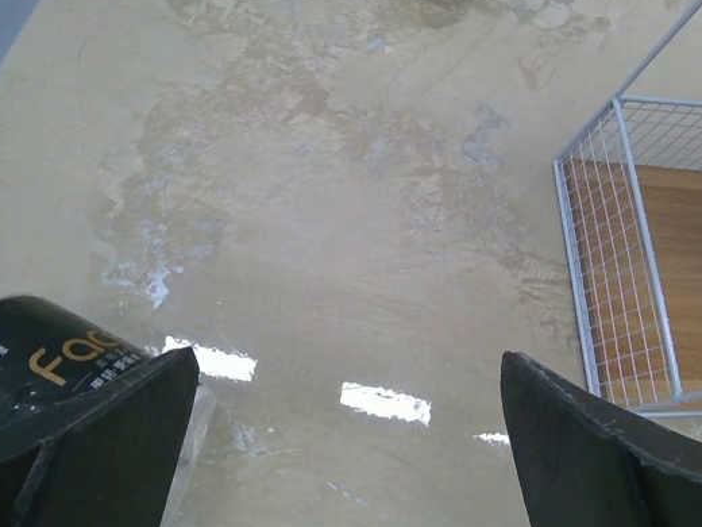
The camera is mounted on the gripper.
**Question:** Tell me by how much the spot at (500, 202) is farther from the camera than the spot at (258, 462).
**Answer:** about 8.5 centimeters

**Question:** is the camera less than 14 centimeters away from the spot at (74, 292)
**Answer:** nope

**Question:** Range to the spot at (486, 208)?
**Answer:** about 38.8 centimeters

